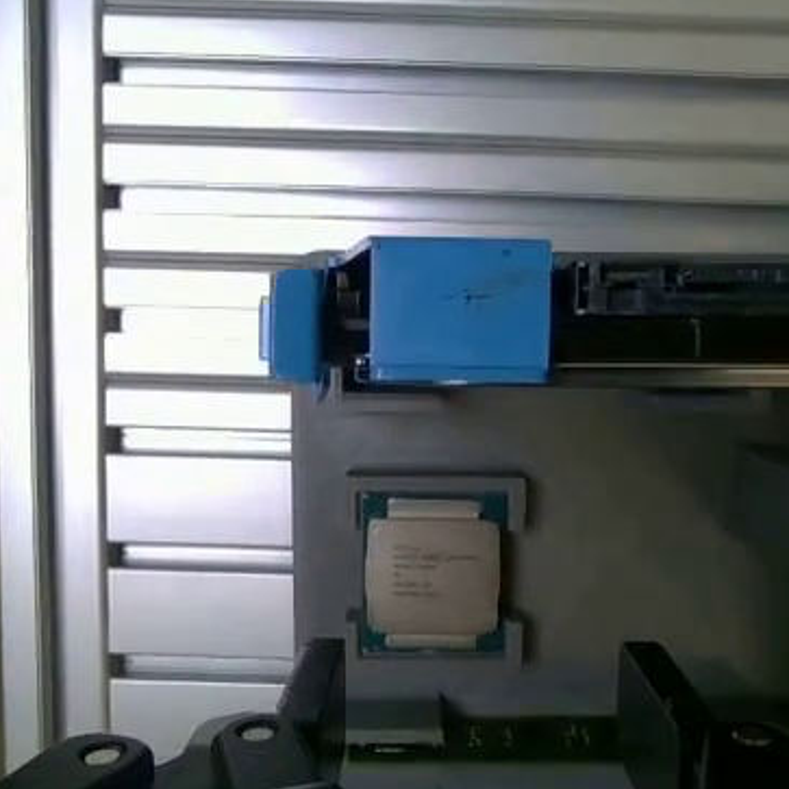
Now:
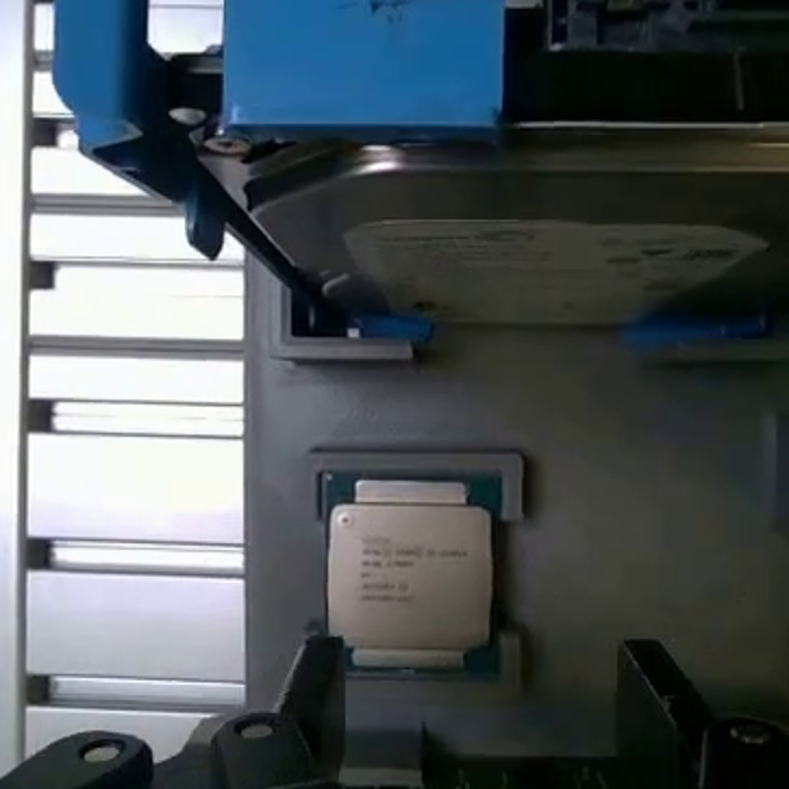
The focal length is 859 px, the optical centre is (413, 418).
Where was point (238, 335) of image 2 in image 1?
hidden
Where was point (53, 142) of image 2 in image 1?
[118, 204]
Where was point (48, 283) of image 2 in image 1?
[118, 326]
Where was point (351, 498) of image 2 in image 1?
[384, 514]
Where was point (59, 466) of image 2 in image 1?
[133, 481]
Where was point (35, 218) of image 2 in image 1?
[108, 271]
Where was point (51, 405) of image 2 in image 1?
[124, 430]
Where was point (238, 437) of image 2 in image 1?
[286, 457]
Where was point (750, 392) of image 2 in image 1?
[713, 423]
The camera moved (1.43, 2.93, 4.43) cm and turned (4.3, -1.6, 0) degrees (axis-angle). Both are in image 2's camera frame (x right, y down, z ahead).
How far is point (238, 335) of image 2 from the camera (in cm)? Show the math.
Match in image 1: hidden, so can't triangulate
Estimated depth: about 23.6 cm
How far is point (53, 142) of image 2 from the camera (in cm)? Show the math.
Match in image 1: (118, 204)
Lens distortion: small
Corrected for the turn = (118, 204) rotated by (-4.3, 1.6, 0) degrees = (149, 273)
Disparity in y = 273 - 142 = 131 px
Pixels from centre = 273 - 418 = -145 px
Depth = (focal length * move down - pixels from centre * move ahead) / disparity = (859 * 2.93 - (-145) * 4.43) / 131 = (2516.87 - (-642.35)) / 131 = 3159.22 / 131 = 24.1 cm
